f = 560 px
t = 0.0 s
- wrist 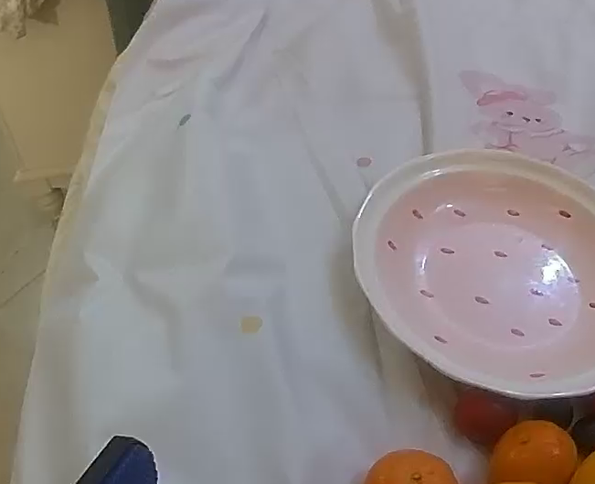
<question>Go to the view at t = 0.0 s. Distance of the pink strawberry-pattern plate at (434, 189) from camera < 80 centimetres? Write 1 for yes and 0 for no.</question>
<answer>1</answer>
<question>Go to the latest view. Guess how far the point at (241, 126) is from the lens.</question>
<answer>42.1 centimetres</answer>
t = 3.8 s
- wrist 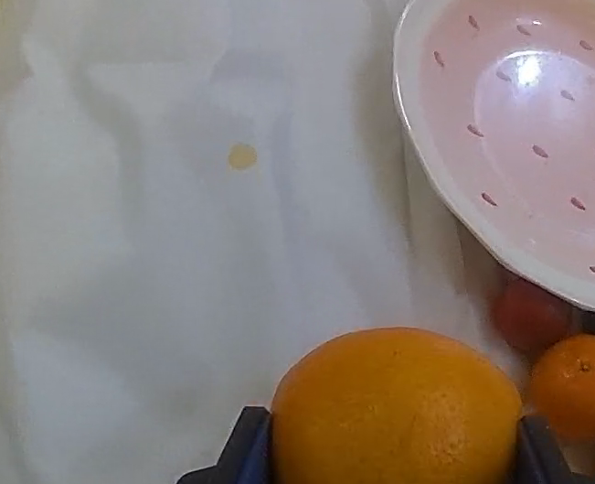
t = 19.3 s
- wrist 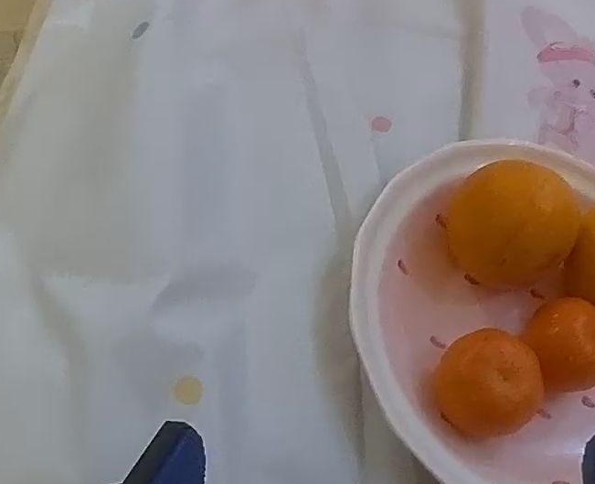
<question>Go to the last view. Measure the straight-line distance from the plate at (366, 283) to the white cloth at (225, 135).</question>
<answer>9.8 centimetres</answer>
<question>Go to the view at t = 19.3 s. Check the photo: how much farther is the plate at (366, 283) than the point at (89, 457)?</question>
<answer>4.9 centimetres</answer>
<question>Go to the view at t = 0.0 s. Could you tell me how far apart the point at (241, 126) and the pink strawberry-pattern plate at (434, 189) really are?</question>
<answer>15.1 centimetres</answer>
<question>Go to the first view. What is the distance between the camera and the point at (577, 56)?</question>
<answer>52.0 centimetres</answer>
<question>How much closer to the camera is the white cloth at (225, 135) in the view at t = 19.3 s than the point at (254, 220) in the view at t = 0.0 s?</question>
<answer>8.8 centimetres</answer>
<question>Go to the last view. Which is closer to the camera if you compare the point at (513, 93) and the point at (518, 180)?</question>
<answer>the point at (518, 180)</answer>
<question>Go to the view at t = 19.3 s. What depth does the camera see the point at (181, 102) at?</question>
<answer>25.7 centimetres</answer>
